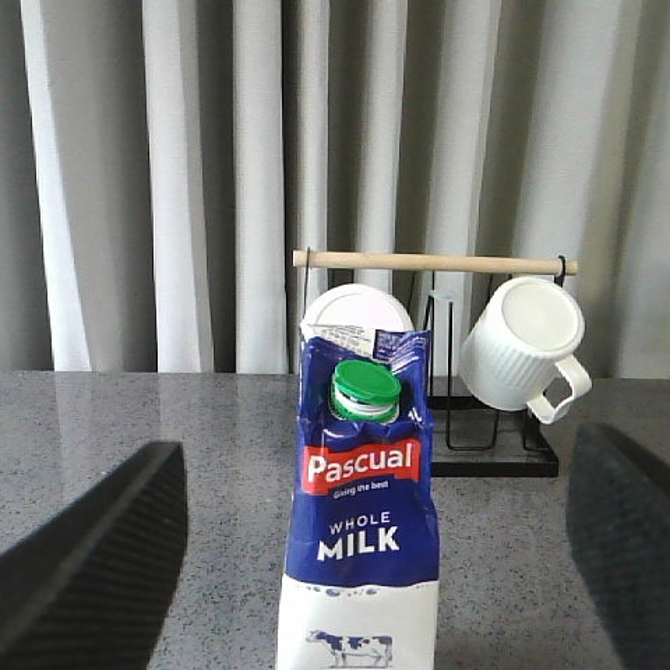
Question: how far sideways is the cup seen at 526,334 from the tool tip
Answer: right by 110 mm

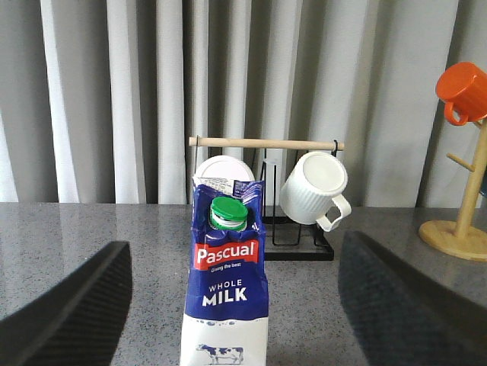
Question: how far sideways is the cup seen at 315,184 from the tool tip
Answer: right by 107 mm

